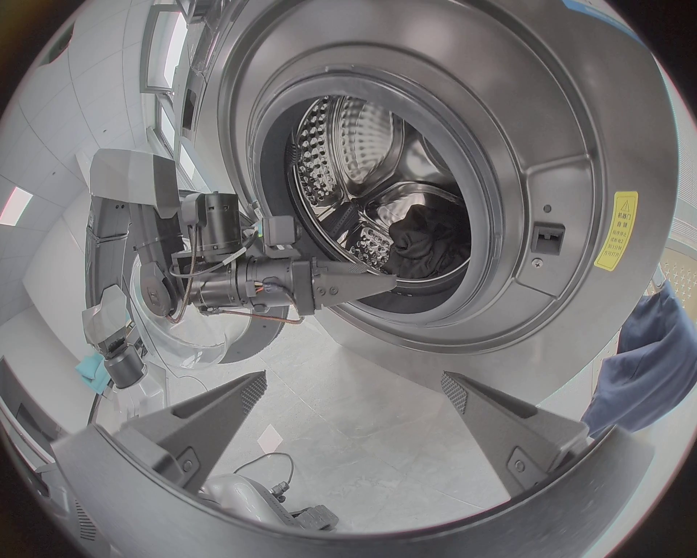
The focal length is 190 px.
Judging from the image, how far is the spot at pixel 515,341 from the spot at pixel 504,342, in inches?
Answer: 0.6 inches
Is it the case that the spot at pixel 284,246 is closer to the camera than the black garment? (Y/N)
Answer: Y
